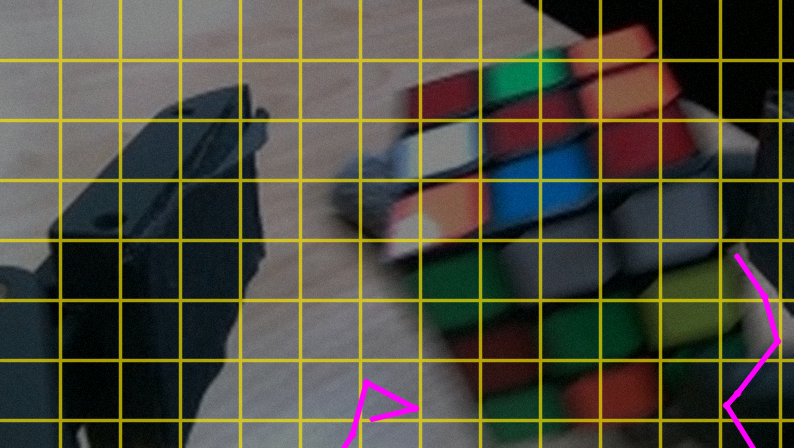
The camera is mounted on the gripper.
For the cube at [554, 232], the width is 6.0 cm.
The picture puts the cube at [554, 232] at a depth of 13.8 cm.
